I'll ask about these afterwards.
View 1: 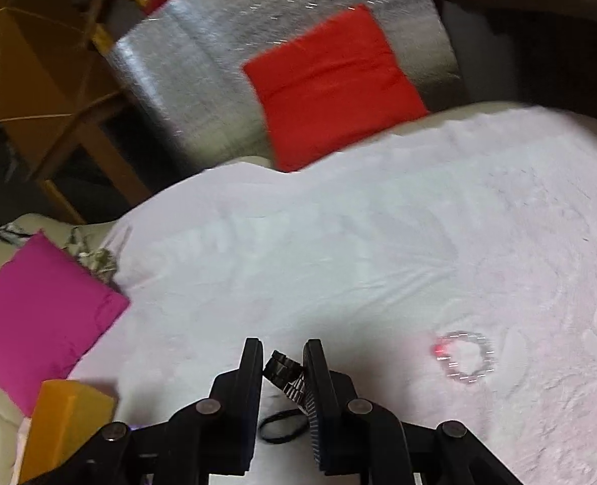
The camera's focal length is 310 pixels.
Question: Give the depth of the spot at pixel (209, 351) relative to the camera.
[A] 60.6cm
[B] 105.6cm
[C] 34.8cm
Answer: C

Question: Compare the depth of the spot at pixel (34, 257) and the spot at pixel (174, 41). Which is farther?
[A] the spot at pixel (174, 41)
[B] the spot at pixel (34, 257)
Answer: A

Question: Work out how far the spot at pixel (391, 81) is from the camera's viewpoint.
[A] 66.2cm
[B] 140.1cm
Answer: A

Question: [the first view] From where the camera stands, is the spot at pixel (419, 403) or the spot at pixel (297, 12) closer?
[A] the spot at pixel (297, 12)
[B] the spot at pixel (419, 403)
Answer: B

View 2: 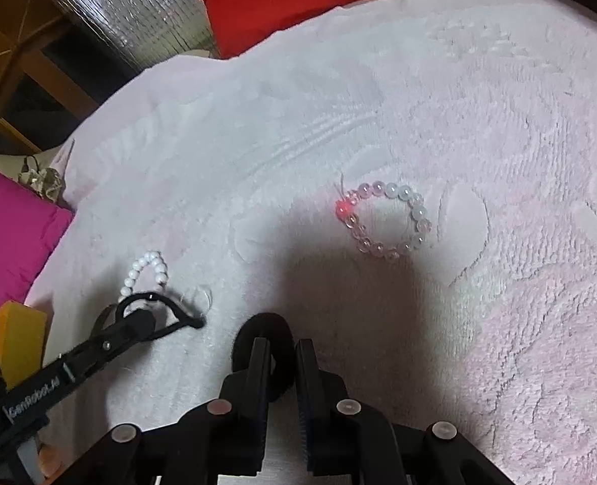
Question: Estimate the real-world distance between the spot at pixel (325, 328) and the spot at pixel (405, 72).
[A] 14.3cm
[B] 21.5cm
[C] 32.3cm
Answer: B

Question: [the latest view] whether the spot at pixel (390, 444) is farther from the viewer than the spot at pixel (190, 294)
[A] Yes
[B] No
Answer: B

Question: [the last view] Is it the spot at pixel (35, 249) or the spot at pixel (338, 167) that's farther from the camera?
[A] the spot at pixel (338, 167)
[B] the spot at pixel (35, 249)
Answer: B

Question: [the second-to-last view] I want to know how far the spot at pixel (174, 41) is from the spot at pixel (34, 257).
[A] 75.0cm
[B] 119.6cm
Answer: A

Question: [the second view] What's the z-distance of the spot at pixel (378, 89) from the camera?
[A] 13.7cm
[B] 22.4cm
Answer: B

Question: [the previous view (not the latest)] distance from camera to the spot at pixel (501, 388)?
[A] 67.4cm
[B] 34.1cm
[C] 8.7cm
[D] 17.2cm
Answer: D

